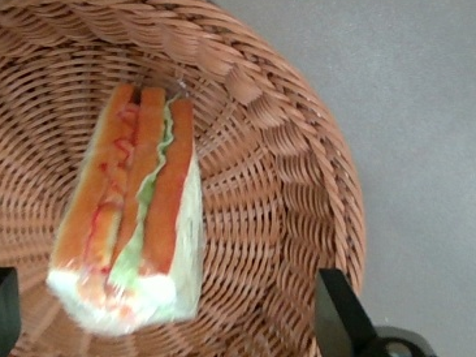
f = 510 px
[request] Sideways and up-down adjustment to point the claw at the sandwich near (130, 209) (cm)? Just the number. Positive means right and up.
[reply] (-1.9, +0.9)
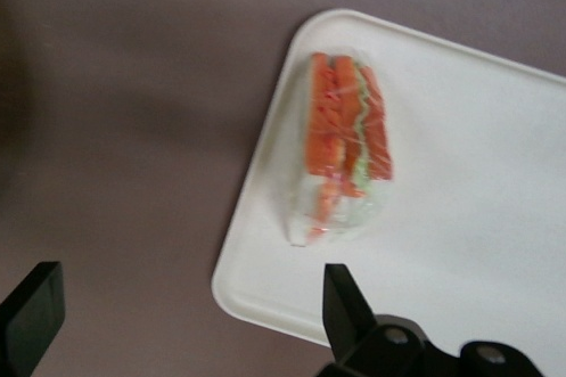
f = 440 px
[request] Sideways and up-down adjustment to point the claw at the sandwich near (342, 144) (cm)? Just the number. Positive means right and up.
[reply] (+8.4, +2.2)
